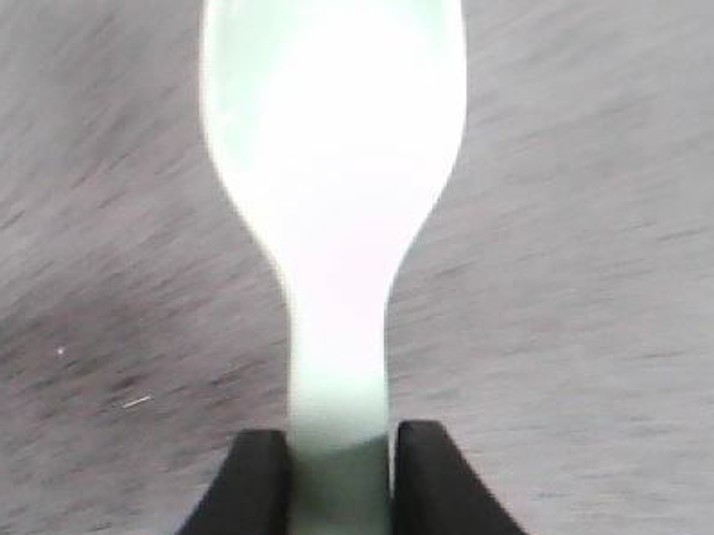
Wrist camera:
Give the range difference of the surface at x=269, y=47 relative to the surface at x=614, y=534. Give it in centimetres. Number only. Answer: -13.5
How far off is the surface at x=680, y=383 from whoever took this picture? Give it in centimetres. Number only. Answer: 28.9
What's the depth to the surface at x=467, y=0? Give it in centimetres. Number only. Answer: 27.8
